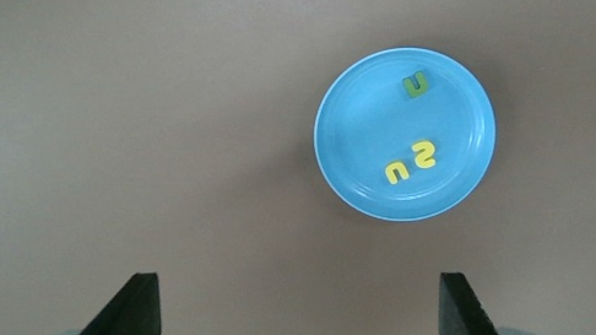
From the hand's current position, the yellow letter at pixel (423, 147) is to the right.
The displacement from the fingertips to the blue plate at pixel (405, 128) in the end-effector frame is 93 millimeters right, 2 millimeters up and 374 millimeters forward.
The along-axis distance from the fingertips to the yellow letter at pixel (423, 147) works out to 371 millimeters.
